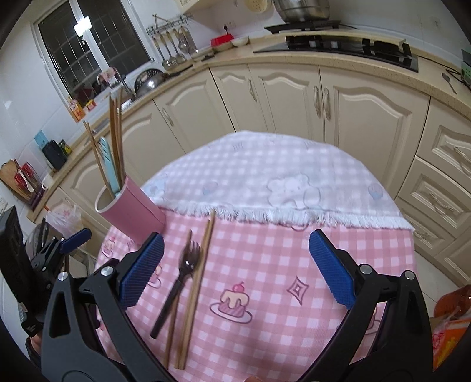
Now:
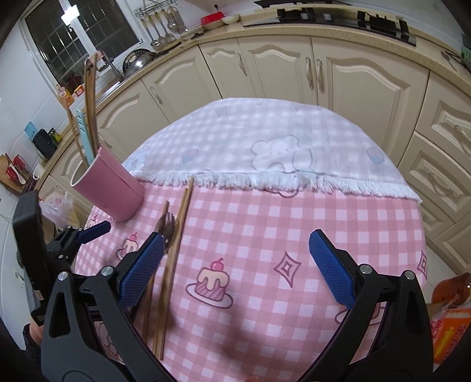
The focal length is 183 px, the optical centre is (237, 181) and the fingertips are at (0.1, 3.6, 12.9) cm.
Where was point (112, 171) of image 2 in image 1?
[138, 201]
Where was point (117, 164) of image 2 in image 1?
[141, 193]
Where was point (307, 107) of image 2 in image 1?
[316, 145]
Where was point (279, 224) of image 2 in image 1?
[292, 254]
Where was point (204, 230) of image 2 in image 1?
[226, 257]
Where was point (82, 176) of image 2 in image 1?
[111, 204]
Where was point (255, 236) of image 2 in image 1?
[271, 264]
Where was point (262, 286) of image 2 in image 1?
[276, 304]
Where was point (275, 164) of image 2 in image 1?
[288, 201]
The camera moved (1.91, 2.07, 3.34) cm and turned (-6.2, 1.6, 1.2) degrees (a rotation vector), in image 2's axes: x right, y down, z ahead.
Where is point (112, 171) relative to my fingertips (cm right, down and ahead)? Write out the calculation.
Match in image 1: (138, 201)
Lens distortion: too large to triangulate
Depth by eye ≈ 21.7 cm
Right of the camera ≈ -17.8 cm
Down from the camera ≈ -1.3 cm
Offset = (right, down, depth) − fingertips = (-17.8, -1.3, 21.7) − (0.1, 3.6, 12.9) = (-17.9, -4.9, 8.8) cm
Would closing now pinch that exact spot? no
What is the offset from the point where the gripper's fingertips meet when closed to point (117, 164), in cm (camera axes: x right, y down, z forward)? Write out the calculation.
Match in image 1: (141, 193)
Lens distortion: too large to triangulate
Depth by eye ≈ 23.3 cm
Right of the camera ≈ -18.1 cm
Down from the camera ≈ -2.5 cm
Offset = (right, down, depth) − fingertips = (-18.1, -2.5, 23.3) − (0.1, 3.6, 12.9) = (-18.2, -6.1, 10.4) cm
Would closing now pinch that exact spot? no
